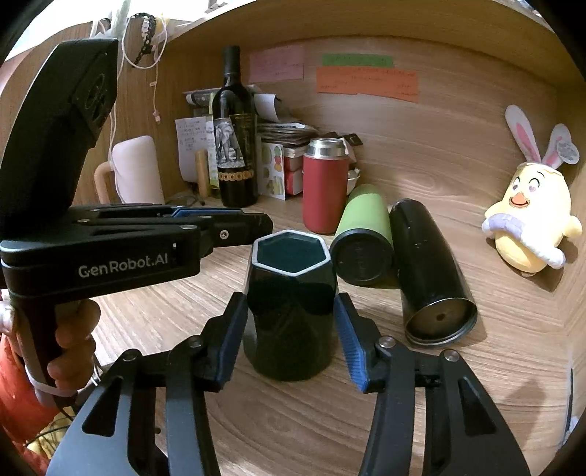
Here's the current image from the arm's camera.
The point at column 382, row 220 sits 0.225 m from the camera.
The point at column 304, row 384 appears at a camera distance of 0.139 m.
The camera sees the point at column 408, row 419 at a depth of 0.040 m.
